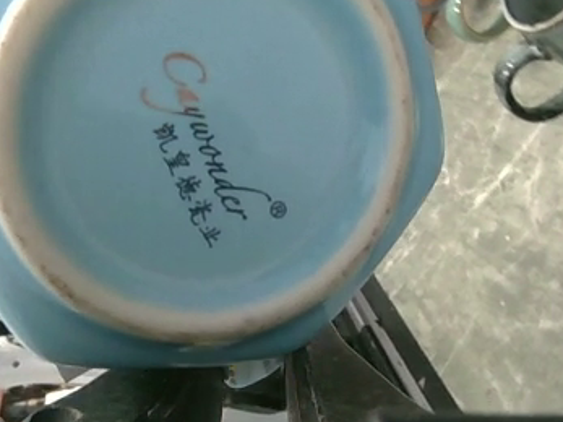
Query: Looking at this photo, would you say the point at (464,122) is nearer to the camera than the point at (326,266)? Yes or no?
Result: no
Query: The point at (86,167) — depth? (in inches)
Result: 3.0
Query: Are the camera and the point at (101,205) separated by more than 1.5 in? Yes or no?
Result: yes
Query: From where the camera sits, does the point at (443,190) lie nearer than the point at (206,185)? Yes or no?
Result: no
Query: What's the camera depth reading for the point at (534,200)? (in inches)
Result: 16.4
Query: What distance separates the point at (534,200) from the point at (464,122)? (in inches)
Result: 4.4
